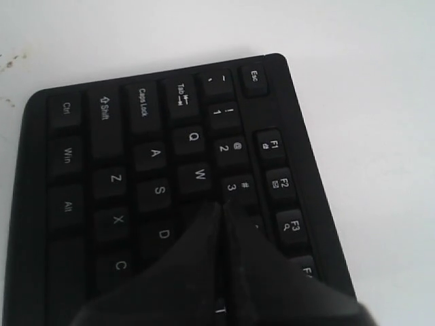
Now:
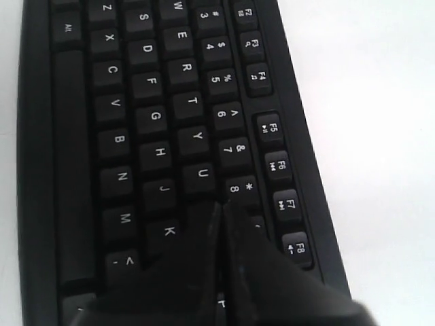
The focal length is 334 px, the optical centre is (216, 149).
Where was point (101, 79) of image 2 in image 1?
[106, 280]
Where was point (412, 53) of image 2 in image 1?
out of view
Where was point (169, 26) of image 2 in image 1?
[190, 199]
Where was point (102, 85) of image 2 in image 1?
[107, 289]
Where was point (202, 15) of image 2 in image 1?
[229, 188]
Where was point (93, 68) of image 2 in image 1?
[97, 263]
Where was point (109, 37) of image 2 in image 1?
[117, 218]
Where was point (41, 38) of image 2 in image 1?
[36, 217]
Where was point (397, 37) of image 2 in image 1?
out of view
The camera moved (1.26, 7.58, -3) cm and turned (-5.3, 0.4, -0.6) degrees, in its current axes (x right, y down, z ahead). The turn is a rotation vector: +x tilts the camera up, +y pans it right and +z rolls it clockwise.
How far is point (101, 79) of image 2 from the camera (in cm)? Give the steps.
In image 1: (106, 280)
Lens distortion: small
Corrected for the turn = (106, 280) rotated by (5.3, -0.4, 0.6) degrees = (106, 245)
Disparity in y = 245 - 79 = 166 px
Pixels from centre = 245 - 149 = 96 px
Depth = (focal length * move down - pixels from centre * move ahead) / disparity = (334 * 7.58 - 96 * (-3)) / 166 = (2531.72 - (-288)) / 166 = 2819.72 / 166 = 17.0 cm
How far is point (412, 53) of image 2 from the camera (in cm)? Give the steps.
In image 1: out of view, so can't triangulate
Estimated depth ≈ 20.5 cm
